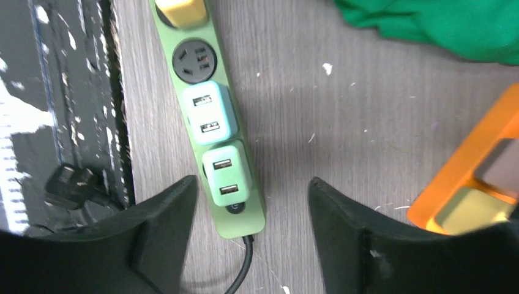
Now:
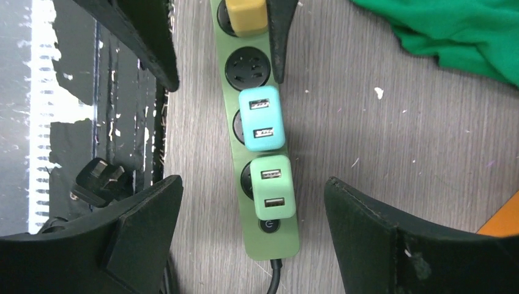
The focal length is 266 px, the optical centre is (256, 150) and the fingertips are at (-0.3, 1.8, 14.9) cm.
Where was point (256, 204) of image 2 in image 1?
[213, 192]
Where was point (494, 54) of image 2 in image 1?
[426, 22]
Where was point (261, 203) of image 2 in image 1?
[216, 192]
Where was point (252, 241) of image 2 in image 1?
[222, 222]
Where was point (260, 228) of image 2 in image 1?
[227, 210]
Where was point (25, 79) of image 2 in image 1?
out of view
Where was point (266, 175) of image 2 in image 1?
[218, 165]
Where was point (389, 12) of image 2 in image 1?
out of view
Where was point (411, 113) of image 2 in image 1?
[360, 85]
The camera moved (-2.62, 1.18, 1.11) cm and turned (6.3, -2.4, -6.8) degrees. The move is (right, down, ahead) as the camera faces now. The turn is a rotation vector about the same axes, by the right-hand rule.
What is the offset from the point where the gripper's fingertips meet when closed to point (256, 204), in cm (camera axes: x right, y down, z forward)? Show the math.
Same point in image 1: (213, 192)
Lens distortion: small
Without the rotation = (213, 192) rotated by (-6.3, 2.4, 6.8) degrees = (217, 217)
Parallax in x = 217 − 256 = -39 px
Pixels from centre = 217 − 256 = -39 px
Depth = (focal length × move right − pixels from centre × move ahead) ÷ parallax = (266 × (-2.62) − (-39) × 1.11) ÷ (-39) = (-696.92 − (-43.29)) ÷ (-39) = -653.63 ÷ (-39) = 16.8 cm
Right of the camera = (x − centre x) × depth ÷ focal length = (256 − 256) × 16.8 ÷ 266 = 0.0 cm
Down from the camera = (y − centre y) × depth ÷ focal length = (204 − 150) × 16.8 ÷ 266 = 3.4 cm
From the fingertips = (right, down, depth) − fingertips = (0.0, 3.4, 16.8) − (-0.3, 1.8, 14.9) = (0.3, 1.6, 1.9) cm
Is that point where the fingertips would close? no
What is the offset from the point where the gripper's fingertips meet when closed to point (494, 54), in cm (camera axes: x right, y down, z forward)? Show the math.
Same point in image 1: (426, 22)
Lens distortion: small
Without the rotation = (426, 22) rotated by (-6.3, 2.4, 6.8) degrees = (447, 74)
Parallax in x = 447 − 494 = -47 px
Pixels from centre = 447 − 256 = 191 px
Depth = (focal length × move right − pixels from centre × move ahead) ÷ parallax = (266 × (-2.62) − 191 × 1.11) ÷ (-47) = (-696.92 − 212.01) ÷ (-47) = -908.93 ÷ (-47) = 19.3 cm
Right of the camera ≈ 17.5 cm
Down from the camera ≈ -7.1 cm
From the fingertips = (right, down, depth) − fingertips = (17.5, -7.1, 19.3) − (-0.3, 1.8, 14.9) = (17.8, -8.9, 4.4) cm
Is that point where the fingertips would close? no
